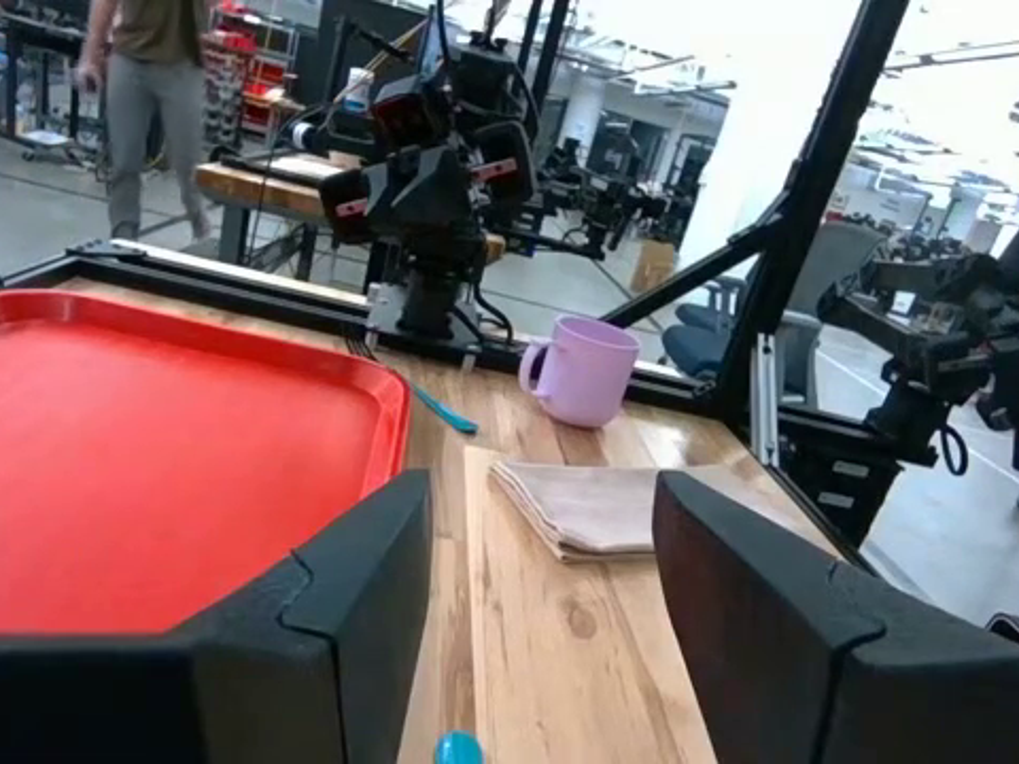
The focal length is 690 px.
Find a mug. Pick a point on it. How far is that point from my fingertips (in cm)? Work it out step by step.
Where the fingertips would meet: at (554, 509), depth ≈ 11.0 cm
Mug: at (593, 349), depth ≈ 64.3 cm
Ahead = object depth - fingertip depth = 64.3 - 11.0 = 53.3 cm
Right of the fingertips ≈ 8.6 cm
Down from the fingertips ≈ -5.7 cm
Total distance = sqrt(ahead^2 + right^2 + down^2) = sqrt(53.3^2 + 8.6^2 + (-5.7)^2) = 54.3 cm
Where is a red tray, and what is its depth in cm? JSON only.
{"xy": [83, 453], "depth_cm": 42.0}
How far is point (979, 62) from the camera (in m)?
4.138
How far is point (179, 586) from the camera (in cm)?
33.4
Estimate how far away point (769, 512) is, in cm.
60.0
